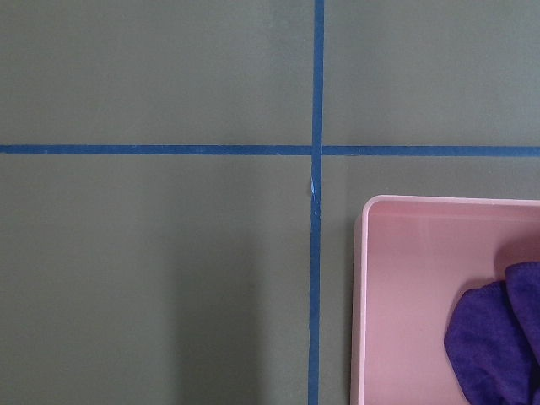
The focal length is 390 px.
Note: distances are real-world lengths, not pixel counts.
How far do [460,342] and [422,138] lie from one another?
19.8 centimetres

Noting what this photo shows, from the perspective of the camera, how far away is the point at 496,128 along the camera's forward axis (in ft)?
1.265

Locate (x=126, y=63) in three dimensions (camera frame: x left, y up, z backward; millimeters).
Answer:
(155, 147, -417)

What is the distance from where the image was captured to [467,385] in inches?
14.21

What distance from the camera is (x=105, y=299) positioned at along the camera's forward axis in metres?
0.405

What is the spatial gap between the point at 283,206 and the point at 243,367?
0.167m

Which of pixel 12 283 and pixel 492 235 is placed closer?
pixel 492 235

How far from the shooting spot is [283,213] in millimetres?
396

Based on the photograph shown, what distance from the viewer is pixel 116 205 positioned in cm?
40.9

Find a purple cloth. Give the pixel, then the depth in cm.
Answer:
[498,338], 35.2 cm

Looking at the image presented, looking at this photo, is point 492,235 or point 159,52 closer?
point 492,235

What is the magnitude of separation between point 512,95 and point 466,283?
7.52 inches

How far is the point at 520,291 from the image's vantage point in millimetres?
341

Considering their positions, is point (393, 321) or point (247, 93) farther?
point (247, 93)

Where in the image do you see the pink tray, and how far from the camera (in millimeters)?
(396, 295), 381 millimeters

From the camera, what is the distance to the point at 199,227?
0.402 metres

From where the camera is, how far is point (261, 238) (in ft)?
1.302

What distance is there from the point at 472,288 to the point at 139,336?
0.335 metres

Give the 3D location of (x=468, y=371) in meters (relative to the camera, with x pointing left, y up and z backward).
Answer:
(-0.183, -0.158, -0.361)
